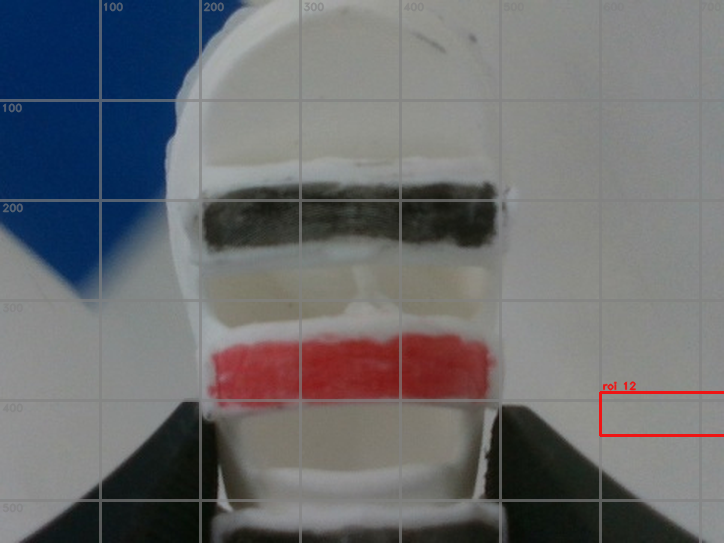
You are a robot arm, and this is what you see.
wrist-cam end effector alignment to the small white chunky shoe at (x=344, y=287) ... left by 0.1 inches, then up by 1.5 inches
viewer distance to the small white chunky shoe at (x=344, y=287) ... 3.7 inches
